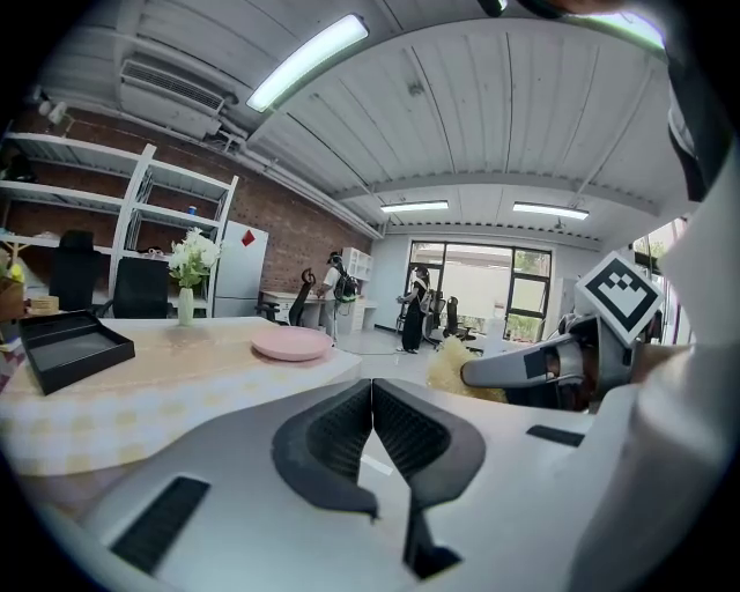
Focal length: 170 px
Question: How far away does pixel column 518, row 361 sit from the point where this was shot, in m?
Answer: approx. 0.113 m

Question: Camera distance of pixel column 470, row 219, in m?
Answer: approx. 3.412 m

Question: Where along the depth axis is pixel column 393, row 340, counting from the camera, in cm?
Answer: approx. 379.6 cm

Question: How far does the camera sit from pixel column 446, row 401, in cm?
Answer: approx. 7.3 cm

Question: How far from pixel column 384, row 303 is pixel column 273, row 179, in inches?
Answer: approx. 145.3 in

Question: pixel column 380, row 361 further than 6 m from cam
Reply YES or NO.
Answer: NO

